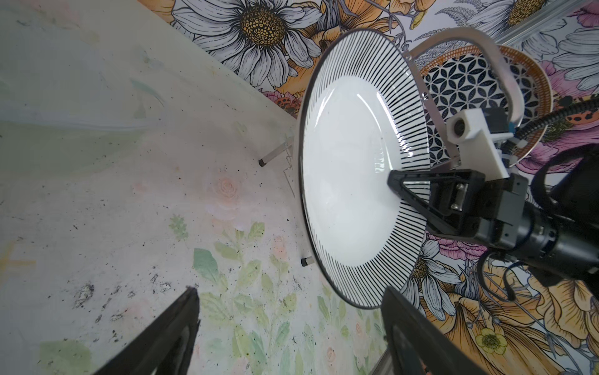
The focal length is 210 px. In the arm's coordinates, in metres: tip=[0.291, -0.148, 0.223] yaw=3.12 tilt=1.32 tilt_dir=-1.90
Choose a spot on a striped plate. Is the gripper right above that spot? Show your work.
Striped plate: pixel (362, 137)
Spot straight below the gripper: (118, 343)
Gap right in the picture ≈ 0.072 m
Gap up in the picture ≈ 0.147 m
Picture right, in the arm's axes = (cos(yaw), sin(yaw)) = (cos(3.12), sin(3.12)) = (-1.000, 0.022)
Picture up, in the arm's axes = (-sin(yaw), cos(yaw)) = (-0.022, -1.000)
Move = gap right · picture right + gap up · picture up = 0.072 · (-1.000, 0.022) + 0.147 · (-0.022, -1.000) = (-0.075, -0.145) m
Target = tip + move = (0.291, -0.148) + (-0.075, -0.145) = (0.216, -0.293) m
Length of the move = √((-0.075)² + (-0.145)²) = 0.163 m
Lined up (within 0.02 m)? 0.163 ≥ 0.02, so no
